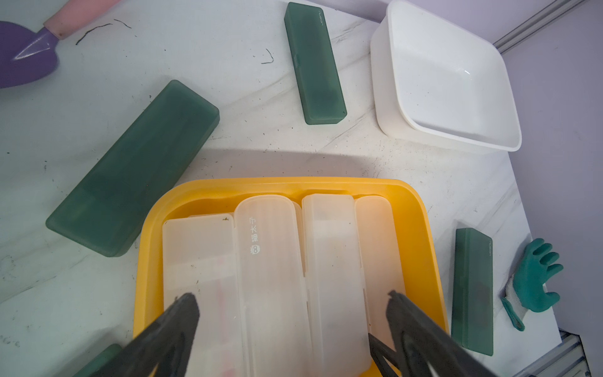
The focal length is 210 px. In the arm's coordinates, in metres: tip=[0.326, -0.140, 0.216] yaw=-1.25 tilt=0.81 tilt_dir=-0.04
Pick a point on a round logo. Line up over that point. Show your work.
Round logo: at (255, 249)
Where the gripper would land: (249, 273)
Error right in the picture ≈ 0.005 m
Error up in the picture ≈ 0.022 m
Picture right, in the arm's axes = (cos(yaw), sin(yaw)) = (cos(-1.25), sin(-1.25)) = (0.315, -0.949)
Picture up, in the arm's axes = (-sin(yaw), cos(yaw)) = (0.949, 0.315)
Move = error right × picture right + error up × picture up = 0.005 × (0.315, -0.949) + 0.022 × (0.949, 0.315) = (0.022, 0.002) m
New position = tip + move = (0.326, -0.140) + (0.022, 0.002) = (0.348, -0.138) m
Length of the move = √(0.022² + 0.002²) = 0.022 m
Already lined up (within 0.02 m)? 0.022 ≥ 0.02, so no
